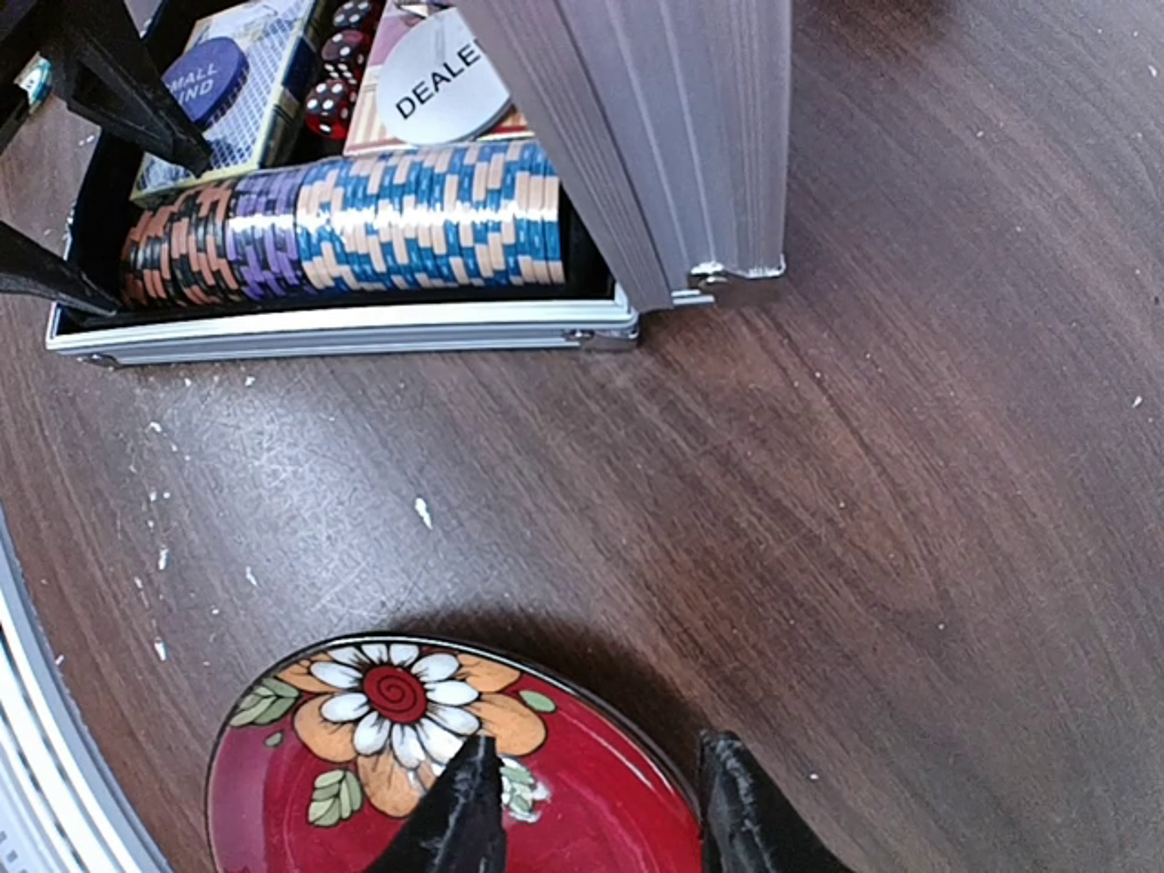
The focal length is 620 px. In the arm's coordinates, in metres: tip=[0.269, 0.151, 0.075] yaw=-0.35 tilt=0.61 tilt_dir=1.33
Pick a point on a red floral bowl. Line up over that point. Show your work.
Red floral bowl: at (330, 750)
Going straight down, the gripper lands at: (620, 681)
Gap right in the picture ≈ -0.085 m
Gap up in the picture ≈ -0.025 m
Picture right, in the arm's axes = (cos(yaw), sin(yaw)) = (cos(-0.35), sin(-0.35)) = (0.939, -0.343)
Picture up, in the arm's axes = (-sin(yaw), cos(yaw)) = (0.343, 0.939)
Move = gap right × picture right + gap up × picture up = -0.085 × (0.939, -0.343) + (-0.025) × (0.343, 0.939) = (-0.088, 0.006) m
Goal = tip + move = (0.269, 0.151) + (-0.088, 0.006) = (0.181, 0.157) m
Length of the move = √((-0.088)² + 0.006²) = 0.088 m
Lined up already (within 0.02 m)? 0.088 ≥ 0.02, so no
